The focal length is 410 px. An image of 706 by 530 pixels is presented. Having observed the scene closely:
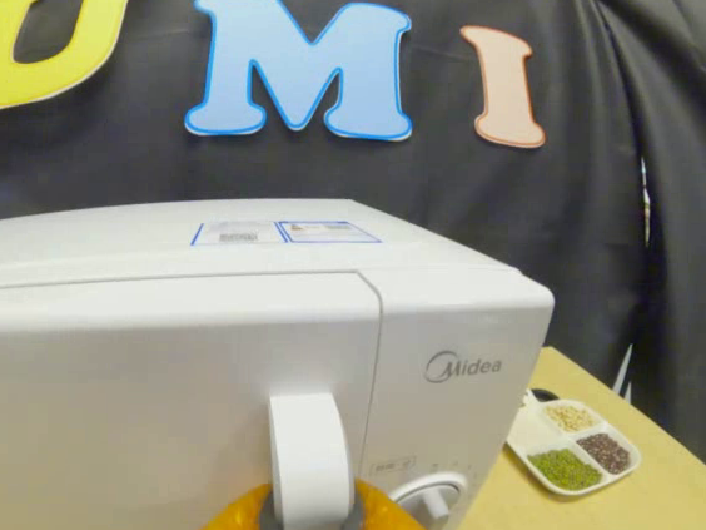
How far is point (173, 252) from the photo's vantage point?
144 mm

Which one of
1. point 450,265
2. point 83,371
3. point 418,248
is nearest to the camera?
point 83,371

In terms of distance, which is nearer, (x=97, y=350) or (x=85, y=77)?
(x=97, y=350)

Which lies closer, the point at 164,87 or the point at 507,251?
the point at 164,87

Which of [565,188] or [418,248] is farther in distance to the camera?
[565,188]

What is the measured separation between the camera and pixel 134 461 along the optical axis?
0.106 m

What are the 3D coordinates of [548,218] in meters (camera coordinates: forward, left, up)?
(0.778, -0.417, 0.124)

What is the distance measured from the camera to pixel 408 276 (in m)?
0.135

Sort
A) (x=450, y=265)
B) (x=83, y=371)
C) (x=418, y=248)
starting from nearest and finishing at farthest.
1. (x=83, y=371)
2. (x=450, y=265)
3. (x=418, y=248)

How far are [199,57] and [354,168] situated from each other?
333 mm

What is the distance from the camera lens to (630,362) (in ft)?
2.711

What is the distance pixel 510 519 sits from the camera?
0.915 feet

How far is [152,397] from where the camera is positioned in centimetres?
10.3

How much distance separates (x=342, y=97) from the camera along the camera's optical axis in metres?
0.614

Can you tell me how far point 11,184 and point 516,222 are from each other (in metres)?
0.897

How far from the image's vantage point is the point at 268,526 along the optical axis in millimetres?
90

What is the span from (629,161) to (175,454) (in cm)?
104.8

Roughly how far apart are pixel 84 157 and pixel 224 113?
0.741ft

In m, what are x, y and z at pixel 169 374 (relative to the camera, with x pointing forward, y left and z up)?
(0.103, 0.053, -0.035)

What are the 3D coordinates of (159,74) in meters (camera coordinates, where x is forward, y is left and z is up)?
(0.501, 0.281, 0.348)

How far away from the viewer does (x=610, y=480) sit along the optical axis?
303 millimetres

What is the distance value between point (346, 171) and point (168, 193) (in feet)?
0.939

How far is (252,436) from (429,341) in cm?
6.8
